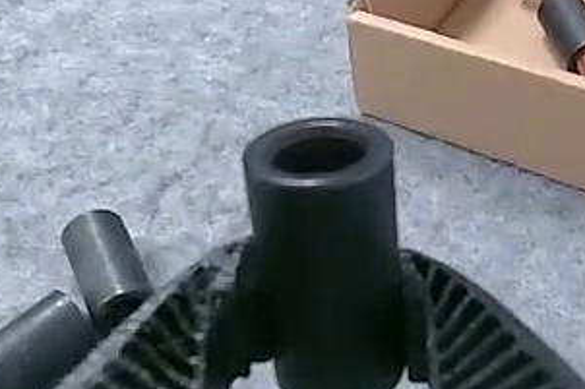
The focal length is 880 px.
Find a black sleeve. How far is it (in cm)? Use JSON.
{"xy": [322, 264], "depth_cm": 11.6}
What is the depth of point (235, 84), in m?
0.315
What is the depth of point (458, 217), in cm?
26.4
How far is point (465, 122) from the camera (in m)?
0.276
